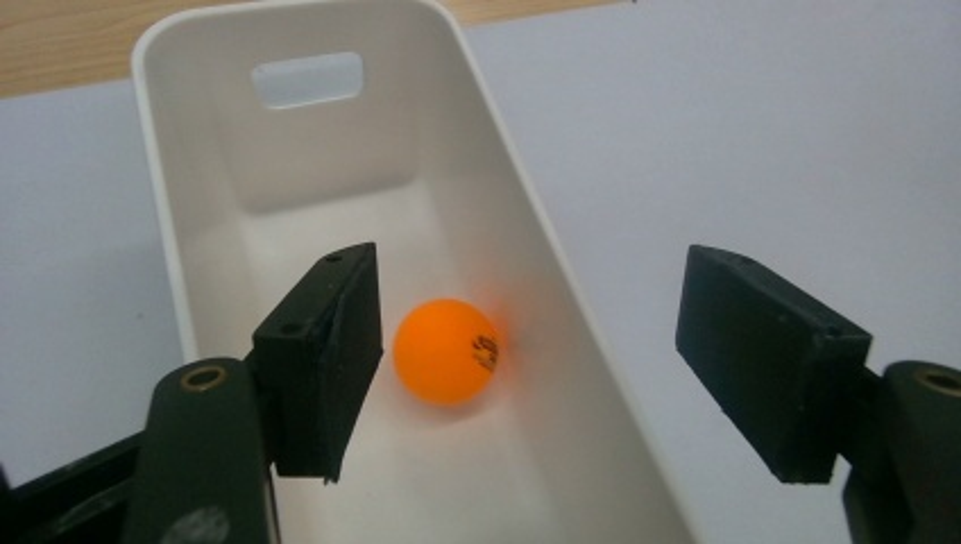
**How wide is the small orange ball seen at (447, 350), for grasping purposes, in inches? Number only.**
1.7

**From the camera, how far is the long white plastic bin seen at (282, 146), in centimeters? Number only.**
20.8

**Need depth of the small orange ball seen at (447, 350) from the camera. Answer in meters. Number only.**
0.190

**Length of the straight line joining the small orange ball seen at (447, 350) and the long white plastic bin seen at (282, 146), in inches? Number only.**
4.4

